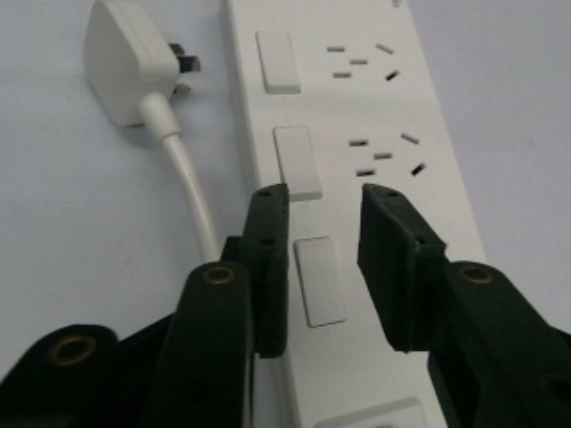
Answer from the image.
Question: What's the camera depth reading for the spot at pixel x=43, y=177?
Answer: 148 millimetres

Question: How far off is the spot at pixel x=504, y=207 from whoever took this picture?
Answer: 184 millimetres

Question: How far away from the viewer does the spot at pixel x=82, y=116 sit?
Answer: 158 millimetres

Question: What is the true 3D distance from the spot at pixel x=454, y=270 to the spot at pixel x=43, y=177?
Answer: 146 millimetres

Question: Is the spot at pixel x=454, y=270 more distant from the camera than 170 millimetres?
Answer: no

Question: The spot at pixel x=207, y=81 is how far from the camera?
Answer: 173 millimetres

